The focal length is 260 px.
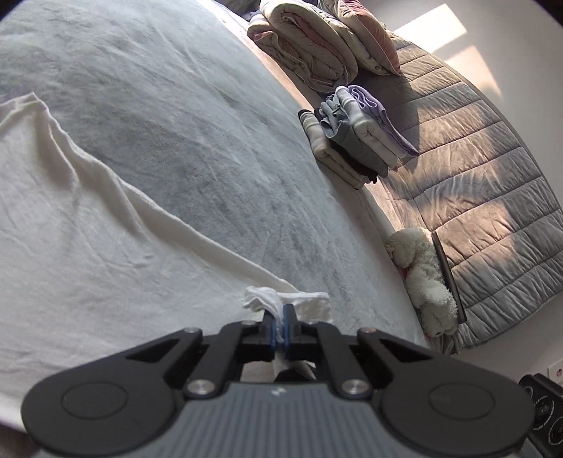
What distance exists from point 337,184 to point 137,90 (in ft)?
1.439

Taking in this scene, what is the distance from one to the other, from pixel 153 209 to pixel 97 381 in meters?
0.134

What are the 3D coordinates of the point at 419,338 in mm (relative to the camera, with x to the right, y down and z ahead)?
(306, 196, 486)

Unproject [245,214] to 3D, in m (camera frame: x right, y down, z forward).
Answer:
(-0.032, -0.033, 0.253)

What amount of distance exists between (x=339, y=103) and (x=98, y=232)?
0.543 meters

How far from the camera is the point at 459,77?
0.801 m

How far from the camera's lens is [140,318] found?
0.429 feet

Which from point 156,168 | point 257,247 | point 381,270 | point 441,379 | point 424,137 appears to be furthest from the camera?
point 424,137

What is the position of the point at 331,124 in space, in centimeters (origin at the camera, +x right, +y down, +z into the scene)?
(11.3, -26.3, 51.0)

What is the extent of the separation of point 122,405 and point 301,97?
0.872m

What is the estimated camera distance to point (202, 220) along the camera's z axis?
0.692ft

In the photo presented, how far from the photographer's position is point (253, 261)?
0.759ft

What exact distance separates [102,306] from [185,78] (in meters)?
0.329

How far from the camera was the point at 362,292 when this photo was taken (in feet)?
1.219

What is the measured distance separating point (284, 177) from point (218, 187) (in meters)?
0.139

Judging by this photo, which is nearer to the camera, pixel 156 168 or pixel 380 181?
pixel 156 168

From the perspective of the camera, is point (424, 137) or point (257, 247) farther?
point (424, 137)

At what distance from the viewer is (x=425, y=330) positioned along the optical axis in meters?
0.547

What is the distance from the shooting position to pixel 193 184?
8.68 inches

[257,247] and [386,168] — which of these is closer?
[257,247]

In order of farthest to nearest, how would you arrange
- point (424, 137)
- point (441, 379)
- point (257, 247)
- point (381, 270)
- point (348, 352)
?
point (424, 137), point (381, 270), point (257, 247), point (348, 352), point (441, 379)

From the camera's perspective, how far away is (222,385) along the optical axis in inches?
2.42

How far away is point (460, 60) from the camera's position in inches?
33.53
